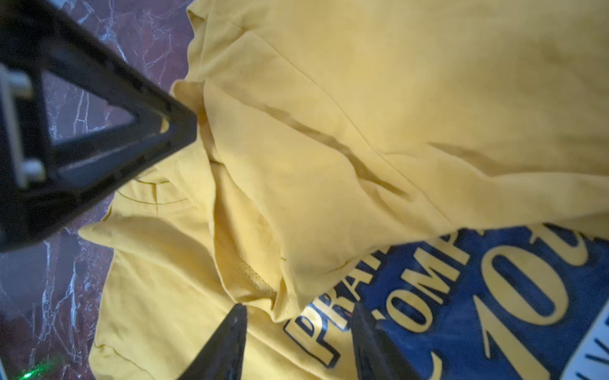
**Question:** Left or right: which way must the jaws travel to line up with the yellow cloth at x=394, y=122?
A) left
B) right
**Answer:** B) right

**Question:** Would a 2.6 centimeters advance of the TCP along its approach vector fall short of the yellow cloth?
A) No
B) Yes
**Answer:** B) Yes

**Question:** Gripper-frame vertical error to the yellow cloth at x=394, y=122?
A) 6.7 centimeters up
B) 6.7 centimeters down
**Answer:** A) 6.7 centimeters up

